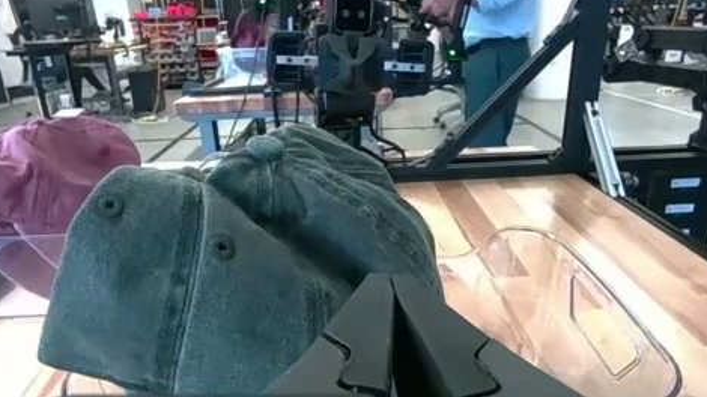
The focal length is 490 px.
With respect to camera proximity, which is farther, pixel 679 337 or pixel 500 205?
pixel 500 205

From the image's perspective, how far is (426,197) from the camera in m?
0.688

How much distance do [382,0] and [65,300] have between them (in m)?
0.504

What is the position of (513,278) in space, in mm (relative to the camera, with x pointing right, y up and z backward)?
(158, -80, -477)

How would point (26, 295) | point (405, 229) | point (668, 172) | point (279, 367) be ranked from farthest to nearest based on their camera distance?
point (668, 172), point (26, 295), point (405, 229), point (279, 367)

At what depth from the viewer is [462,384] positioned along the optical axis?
0.200ft

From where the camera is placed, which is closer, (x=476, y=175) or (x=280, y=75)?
(x=280, y=75)

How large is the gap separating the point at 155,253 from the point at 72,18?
4748 millimetres

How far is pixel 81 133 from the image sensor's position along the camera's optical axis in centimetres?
49.4

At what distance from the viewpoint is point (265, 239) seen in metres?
0.188

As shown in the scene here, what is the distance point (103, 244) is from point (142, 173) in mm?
32

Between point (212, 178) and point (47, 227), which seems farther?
point (47, 227)

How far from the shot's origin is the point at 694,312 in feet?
1.362

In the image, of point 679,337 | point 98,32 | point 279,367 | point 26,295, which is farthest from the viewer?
point 98,32

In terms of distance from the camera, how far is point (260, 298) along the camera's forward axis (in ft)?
0.594

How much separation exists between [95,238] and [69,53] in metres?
4.600

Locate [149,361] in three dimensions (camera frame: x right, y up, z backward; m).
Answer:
(-0.080, -0.064, -0.187)

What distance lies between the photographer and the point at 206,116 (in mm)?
1651

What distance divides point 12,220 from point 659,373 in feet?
1.752

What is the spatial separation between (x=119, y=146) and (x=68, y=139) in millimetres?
48

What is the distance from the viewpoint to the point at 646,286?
0.456 meters

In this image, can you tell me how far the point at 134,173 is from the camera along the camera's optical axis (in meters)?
0.198

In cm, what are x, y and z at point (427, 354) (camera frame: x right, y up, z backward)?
(1.1, -2.3, -7.1)
